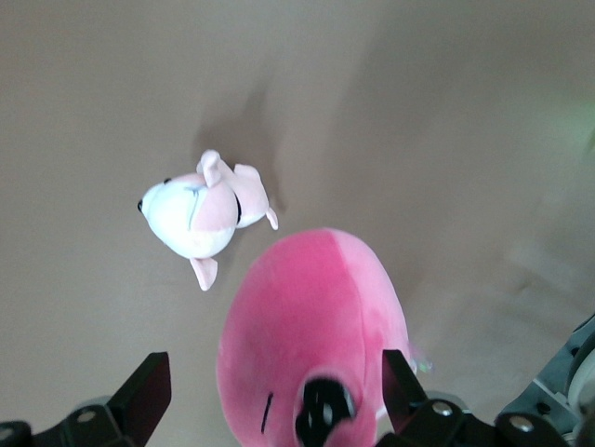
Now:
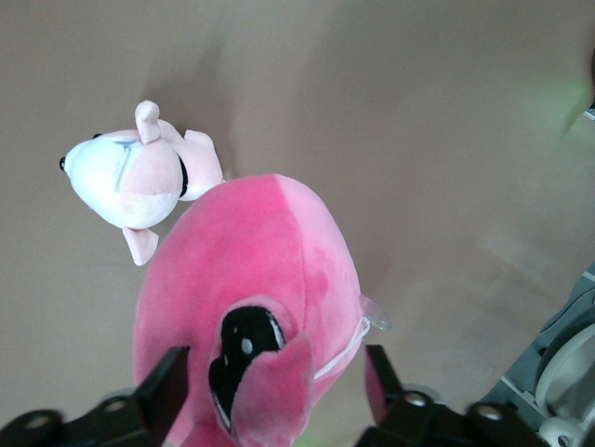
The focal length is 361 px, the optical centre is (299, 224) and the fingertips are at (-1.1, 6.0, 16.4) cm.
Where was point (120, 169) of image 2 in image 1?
[191, 212]
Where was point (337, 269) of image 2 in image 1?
[390, 324]
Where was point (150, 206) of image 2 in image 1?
[214, 240]
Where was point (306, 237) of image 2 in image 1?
[364, 301]
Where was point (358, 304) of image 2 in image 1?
[407, 350]
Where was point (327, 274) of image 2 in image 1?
[382, 331]
